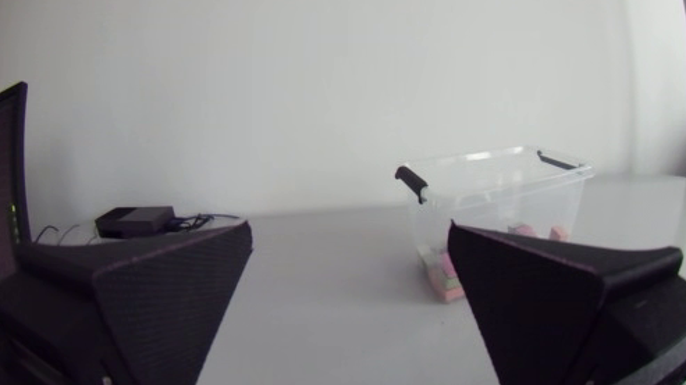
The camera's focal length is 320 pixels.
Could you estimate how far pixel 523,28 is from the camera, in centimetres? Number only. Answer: 65.7
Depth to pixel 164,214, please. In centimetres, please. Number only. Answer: 75.9
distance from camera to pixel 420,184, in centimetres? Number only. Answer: 38.8
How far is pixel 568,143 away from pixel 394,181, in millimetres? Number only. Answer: 545
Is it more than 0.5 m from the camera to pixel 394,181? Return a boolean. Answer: true
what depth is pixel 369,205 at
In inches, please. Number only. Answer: 32.5
